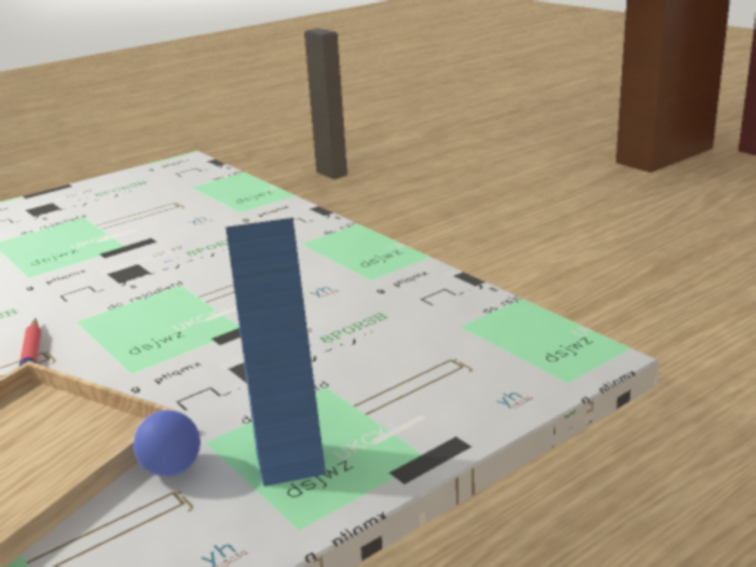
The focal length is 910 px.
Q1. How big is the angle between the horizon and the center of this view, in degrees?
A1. 26

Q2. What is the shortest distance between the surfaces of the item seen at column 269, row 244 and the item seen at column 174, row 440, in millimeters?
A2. 41

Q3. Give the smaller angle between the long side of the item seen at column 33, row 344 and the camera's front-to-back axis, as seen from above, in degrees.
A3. 13

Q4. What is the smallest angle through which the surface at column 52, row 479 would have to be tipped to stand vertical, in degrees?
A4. 90

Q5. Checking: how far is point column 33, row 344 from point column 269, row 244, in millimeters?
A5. 353

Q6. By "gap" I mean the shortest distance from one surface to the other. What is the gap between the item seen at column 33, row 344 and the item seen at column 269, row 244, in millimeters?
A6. 262

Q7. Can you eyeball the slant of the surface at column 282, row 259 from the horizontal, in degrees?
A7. 78

